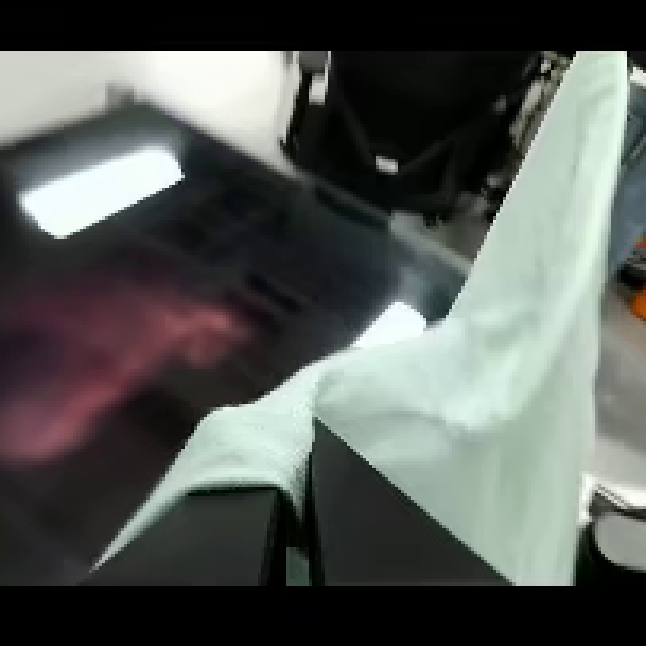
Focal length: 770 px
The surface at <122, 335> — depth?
Around 90.9 centimeters.
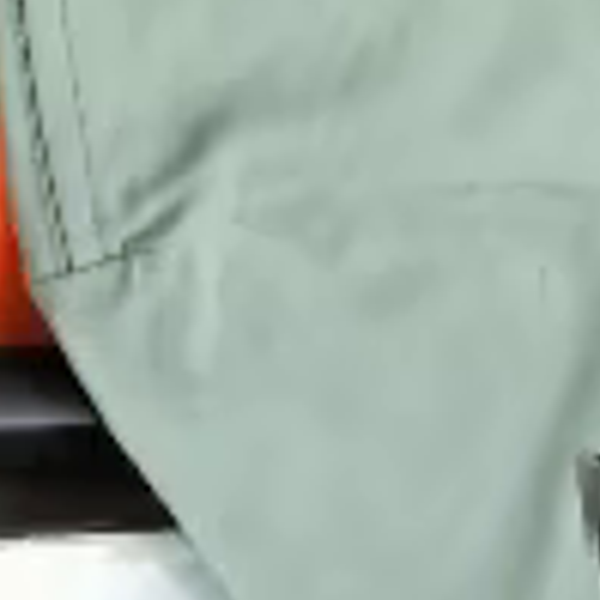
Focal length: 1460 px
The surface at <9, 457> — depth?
Around 26.7 centimeters.
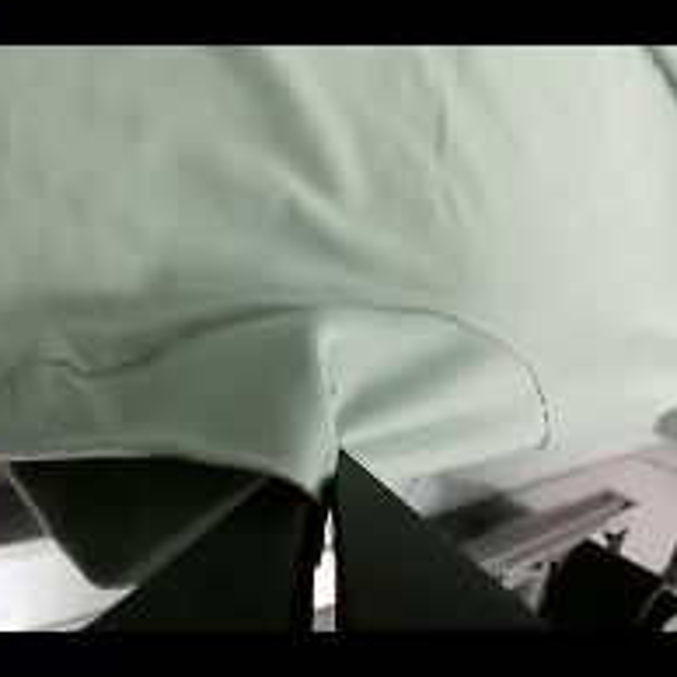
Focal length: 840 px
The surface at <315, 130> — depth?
Around 29.2 centimeters.
